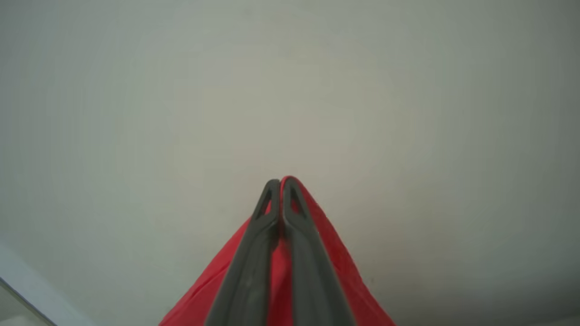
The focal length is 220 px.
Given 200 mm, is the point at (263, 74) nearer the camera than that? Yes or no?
No.
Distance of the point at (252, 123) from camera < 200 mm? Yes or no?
No.
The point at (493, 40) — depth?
Its depth is about 277 mm.
